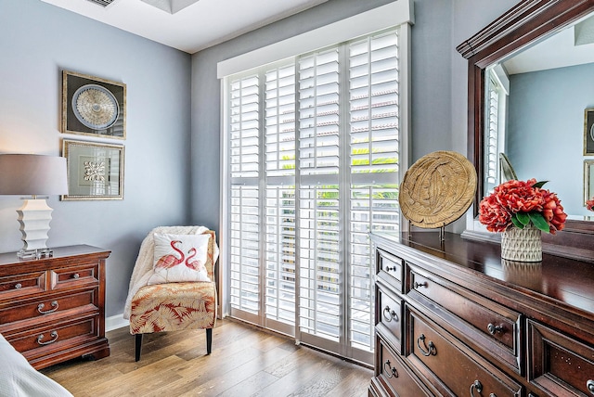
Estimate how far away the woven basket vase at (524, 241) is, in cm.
123.2
